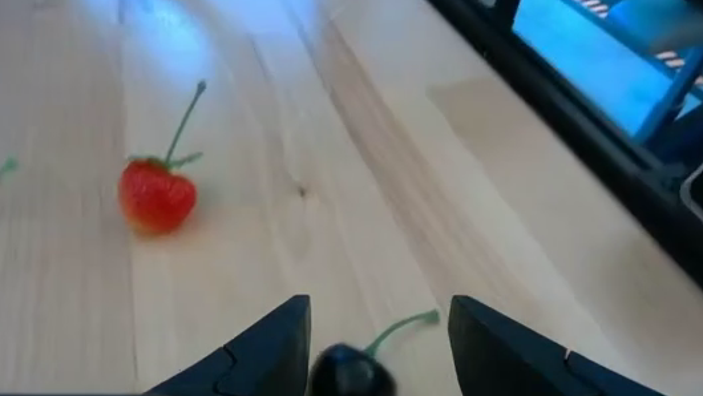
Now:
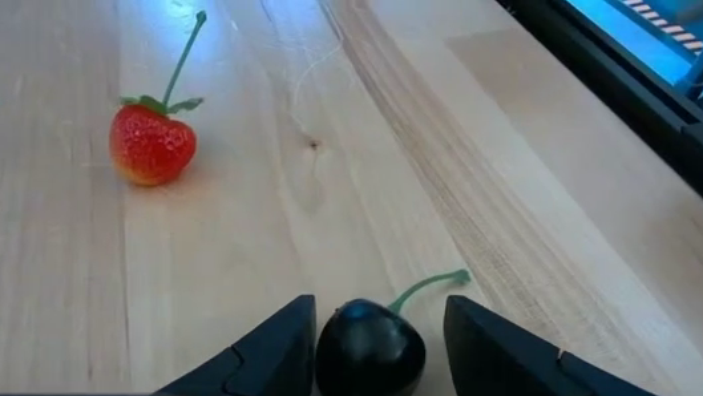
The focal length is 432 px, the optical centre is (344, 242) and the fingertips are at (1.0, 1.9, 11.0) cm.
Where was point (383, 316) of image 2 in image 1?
[360, 359]
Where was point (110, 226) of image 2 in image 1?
[120, 272]
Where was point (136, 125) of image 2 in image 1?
[142, 182]
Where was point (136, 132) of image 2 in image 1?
[142, 188]
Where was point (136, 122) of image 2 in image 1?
[142, 179]
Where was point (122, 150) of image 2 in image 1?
[130, 204]
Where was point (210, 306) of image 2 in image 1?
[210, 344]
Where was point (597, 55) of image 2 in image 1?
[561, 103]
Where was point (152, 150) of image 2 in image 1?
[156, 204]
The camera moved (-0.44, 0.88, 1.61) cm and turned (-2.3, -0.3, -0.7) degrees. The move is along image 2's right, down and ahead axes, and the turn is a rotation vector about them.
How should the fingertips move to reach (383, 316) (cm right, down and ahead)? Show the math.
Same point in image 1: (360, 359)
Lens distortion: small
Corrected for the turn = (360, 359) rotated by (2.3, 0.3, 0.7) degrees = (361, 341)
Shift in y = 341 - 316 = 25 px
Pixels from centre = 341 - 242 = 99 px
Depth = (focal length × move down - pixels from centre × move ahead) / shift = (432 × 0.88 - 99 × 1.61) / 25 = (380.16 - 159.39) / 25 = 220.77 / 25 = 8.8 cm
Right of the camera = (x - centre x) × depth / focal length = (383 - 344) × 8.8 / 432 = 0.8 cm
Down from the camera = (y - centre y) × depth / focal length = (316 - 242) × 8.8 / 432 = 1.5 cm
From the fingertips = (right, down, depth) - fingertips = (0.8, 1.5, 8.8) - (1.0, 1.9, 11.0) = (-0.2, -0.4, -2.2) cm
Would the fingertips close on that exact spot? maybe
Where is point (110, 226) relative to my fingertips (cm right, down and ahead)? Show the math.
Same point in image 1: (120, 272)
Lens distortion: small
Corrected for the turn = (120, 272) rotated by (2.3, 0.3, 0.7) degrees = (123, 252)
Shift in y = 252 - 226 = 26 px
Pixels from centre = 252 - 242 = 10 px
Depth = (focal length × move down - pixels from centre × move ahead) / shift = (432 × 0.88 - 10 × 1.61) / 26 = (380.16 - 16.1) / 26 = 364.06 / 26 = 14.0 cm
Right of the camera = (x - centre x) × depth / focal length = (110 - 344) × 14.0 / 432 = -7.6 cm
Down from the camera = (y - centre y) × depth / focal length = (226 - 242) × 14.0 / 432 = -0.5 cm
From the fingertips = (right, down, depth) - fingertips = (-7.6, -0.5, 14.0) - (1.0, 1.9, 11.0) = (-8.6, -2.4, 3.0) cm
Would the fingertips close on that exact spot? no
